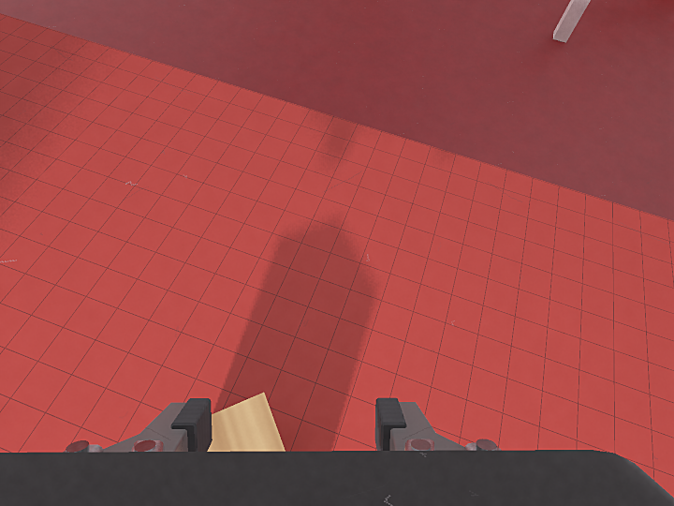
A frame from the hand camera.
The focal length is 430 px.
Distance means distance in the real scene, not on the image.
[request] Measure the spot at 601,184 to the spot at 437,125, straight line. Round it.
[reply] Around 2 ft, point to point.
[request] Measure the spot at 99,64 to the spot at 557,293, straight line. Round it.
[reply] Around 1 ft, point to point.
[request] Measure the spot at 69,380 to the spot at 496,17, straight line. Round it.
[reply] Around 7 ft, point to point.
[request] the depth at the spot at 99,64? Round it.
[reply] It's about 1 ft away.
